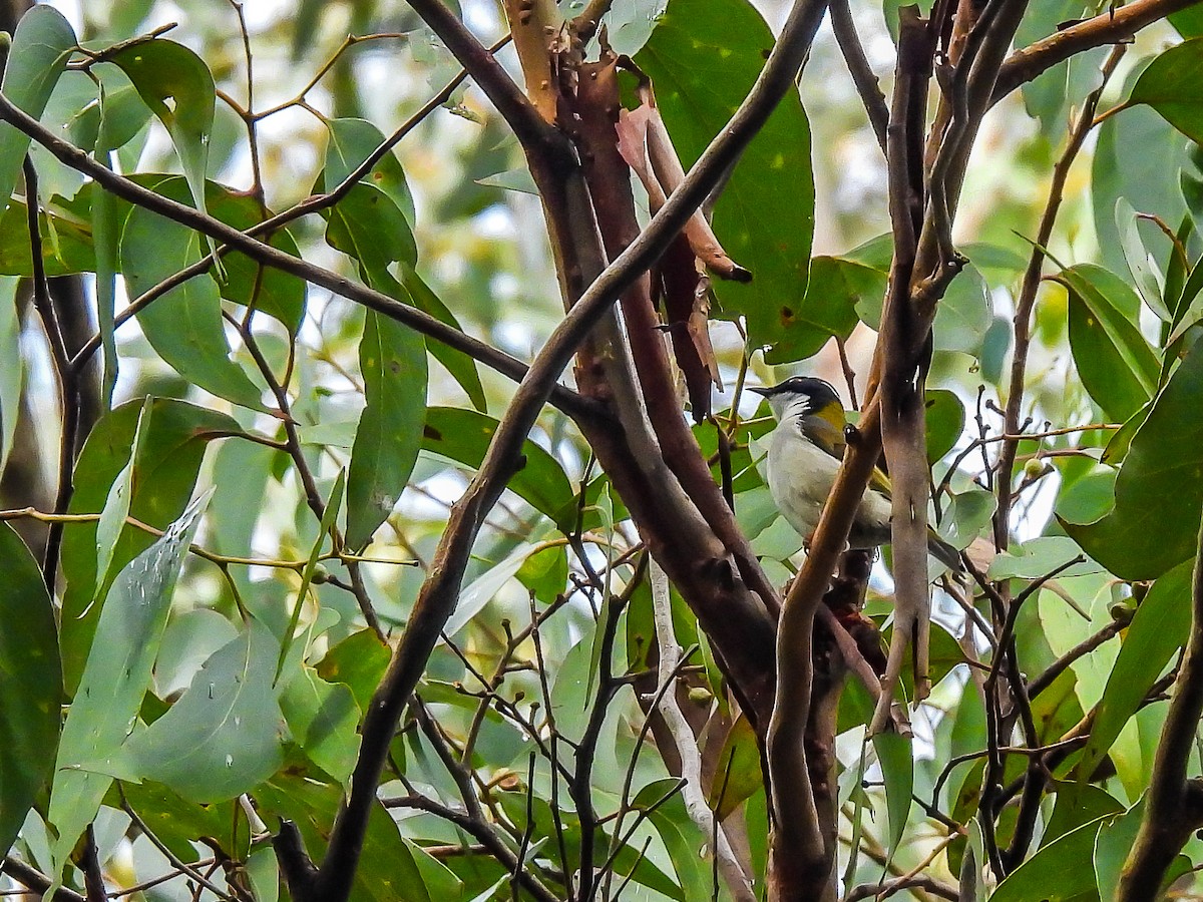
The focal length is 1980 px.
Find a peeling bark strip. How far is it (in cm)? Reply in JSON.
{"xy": [682, 254], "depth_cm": 71.8}
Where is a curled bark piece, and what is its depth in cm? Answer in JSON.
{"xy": [664, 179], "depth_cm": 78.5}
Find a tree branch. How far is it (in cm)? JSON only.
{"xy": [1028, 309], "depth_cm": 91.6}
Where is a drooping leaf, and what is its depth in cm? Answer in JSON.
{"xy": [115, 680], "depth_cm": 65.4}
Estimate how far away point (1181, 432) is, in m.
0.627
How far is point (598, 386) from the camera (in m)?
0.688
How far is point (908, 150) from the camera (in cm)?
58.3
